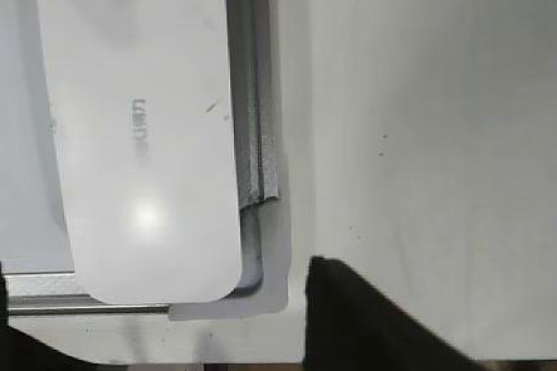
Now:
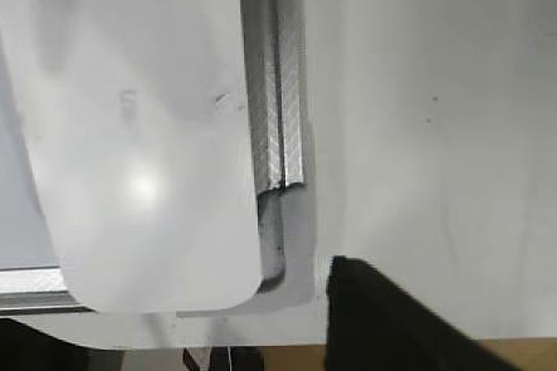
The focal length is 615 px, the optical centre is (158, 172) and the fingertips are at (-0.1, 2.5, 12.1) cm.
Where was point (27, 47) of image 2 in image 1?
[61, 59]
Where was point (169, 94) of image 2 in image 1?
[170, 104]
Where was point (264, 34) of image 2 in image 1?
[247, 77]
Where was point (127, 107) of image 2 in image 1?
[137, 113]
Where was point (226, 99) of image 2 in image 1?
[216, 110]
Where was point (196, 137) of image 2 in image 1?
[190, 143]
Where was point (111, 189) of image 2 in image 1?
[120, 188]
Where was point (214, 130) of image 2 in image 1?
[205, 135]
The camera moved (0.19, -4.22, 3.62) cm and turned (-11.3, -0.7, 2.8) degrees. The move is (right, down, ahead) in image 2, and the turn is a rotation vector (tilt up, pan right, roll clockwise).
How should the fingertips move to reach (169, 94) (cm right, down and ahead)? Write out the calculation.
In image 1: (170, 104)
Lens distortion: small
Without the rotation = (170, 104) rotated by (11.3, 0.7, -2.8) degrees = (172, -24)
Disparity in y = -24 - 94 = -118 px
Pixels from centre = -24 - 172 = -196 px
Depth = (focal length · move down - pixels from centre · move ahead) / disparity = (615 · (-4.22) - (-196) · 3.62) / (-118) = (-2595.3 - (-709.52)) / (-118) = -1885.78 / (-118) = 16.0 cm
Right of the camera = (x - centre x) · depth / focal length = (169 - 158) · 16.0 / 615 = 0.3 cm
Down from the camera = (y - centre y) · depth / focal length = (94 - 172) · 16.0 / 615 = -2.0 cm
From the fingertips = (right, down, depth) - fingertips = (0.3, -2.0, 16.0) - (-0.1, 2.5, 12.1) = (0.4, -4.5, 3.9) cm
Between the fingers? no
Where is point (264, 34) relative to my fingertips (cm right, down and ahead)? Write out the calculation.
In image 1: (247, 77)
Lens distortion: small
Without the rotation = (247, 77) rotated by (11.3, 0.7, -2.8) degrees = (252, -58)
Disparity in y = -58 - 34 = -92 px
Pixels from centre = -58 - 172 = -230 px
Depth = (focal length · move down - pixels from centre · move ahead) / disparity = (615 · (-4.22) - (-230) · 3.62) / (-92) = (-2595.3 - (-832.6)) / (-92) = -1762.7 / (-92) = 19.2 cm
Right of the camera = (x - centre x) · depth / focal length = (264 - 158) · 19.2 / 615 = 3.3 cm
Down from the camera = (y - centre y) · depth / focal length = (34 - 172) · 19.2 / 615 = -4.3 cm
From the fingertips = (right, down, depth) - fingertips = (3.3, -4.3, 19.2) - (-0.1, 2.5, 12.1) = (3.4, -6.8, 7.1) cm
Between the fingers? no
